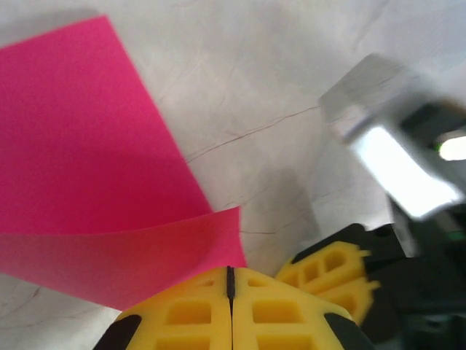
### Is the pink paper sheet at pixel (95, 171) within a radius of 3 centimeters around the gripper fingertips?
no

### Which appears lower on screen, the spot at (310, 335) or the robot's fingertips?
the spot at (310, 335)

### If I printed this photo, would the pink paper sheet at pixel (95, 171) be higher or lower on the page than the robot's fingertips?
higher

